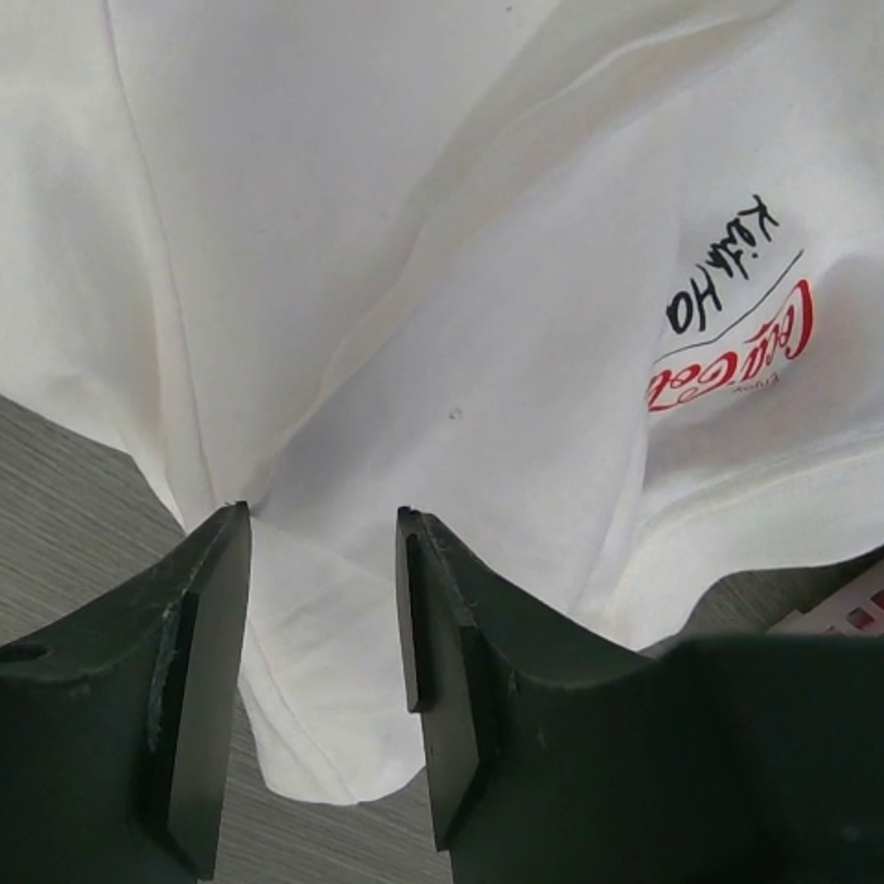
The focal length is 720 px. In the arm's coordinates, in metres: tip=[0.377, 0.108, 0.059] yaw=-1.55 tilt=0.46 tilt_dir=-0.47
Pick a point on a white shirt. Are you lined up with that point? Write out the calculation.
White shirt: pixel (337, 665)
Where the gripper would land: (303, 469)
Offset right in the picture ≈ 0.006 m
Offset up in the picture ≈ -0.054 m
Picture right, in the arm's axes = (cos(yaw), sin(yaw)) = (cos(-1.55), sin(-1.55)) = (0.021, -1.000)
Picture up, in the arm's axes = (-sin(yaw), cos(yaw)) = (1.000, 0.021)
Move = offset right · picture right + offset up · picture up = 0.006 · (0.021, -1.000) + (-0.054) · (1.000, 0.021) = (-0.054, -0.007) m
Goal = tip + move = (0.377, 0.108) + (-0.054, -0.007) = (0.323, 0.101) m
Length of the move = √((-0.054)² + (-0.007)²) = 0.054 m
Lined up (within 0.02 m)? 0.054 ≥ 0.02, so no
